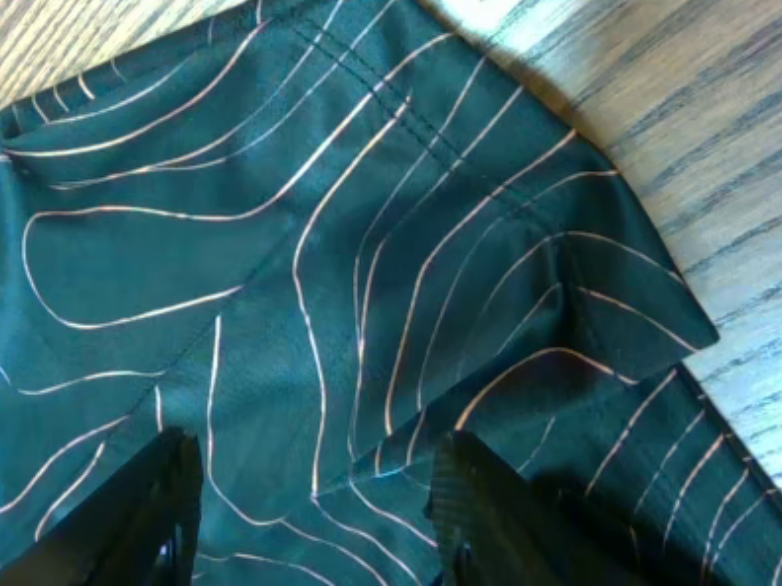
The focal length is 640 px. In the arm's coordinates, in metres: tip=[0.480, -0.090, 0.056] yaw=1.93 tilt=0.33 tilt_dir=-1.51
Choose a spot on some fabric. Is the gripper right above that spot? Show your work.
Fabric: at (287, 249)
Spot straight below the gripper: (391, 309)
Gap right in the picture ≈ -0.025 m
Gap up in the picture ≈ 0.010 m
Picture right, in the arm's axes = (cos(yaw), sin(yaw)) = (cos(1.93), sin(1.93)) = (-0.352, 0.936)
Picture up, in the arm's axes = (-sin(yaw), cos(yaw)) = (-0.936, -0.352)
Move = gap right · picture right + gap up · picture up = -0.025 · (-0.352, 0.936) + 0.010 · (-0.936, -0.352) = (-0.001, -0.027) m
Target = tip + move = (0.480, -0.090) + (-0.001, -0.027) = (0.479, -0.117) m
Distance to move = √((-0.001)² + (-0.027)²) = 0.027 m
Lined up (within 0.02 m)? 0.027 ≥ 0.02, so no
